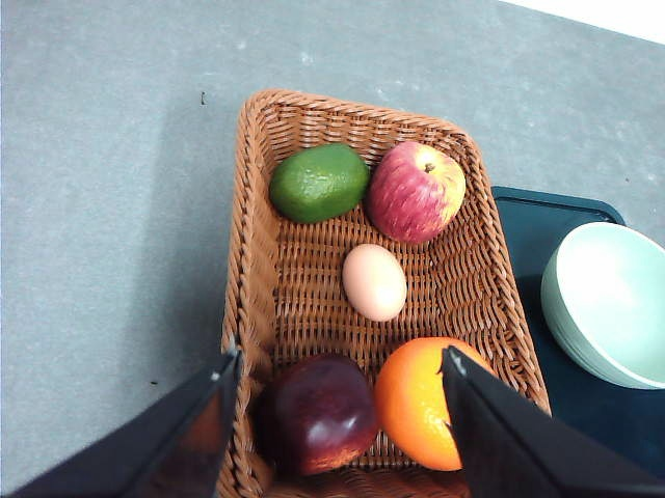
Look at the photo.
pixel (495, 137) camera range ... 20 in.
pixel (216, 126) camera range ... 16 in.
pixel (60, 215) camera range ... 13 in.
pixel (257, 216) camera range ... 12 in.
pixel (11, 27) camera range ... 16 in.
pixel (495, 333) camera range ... 13 in.
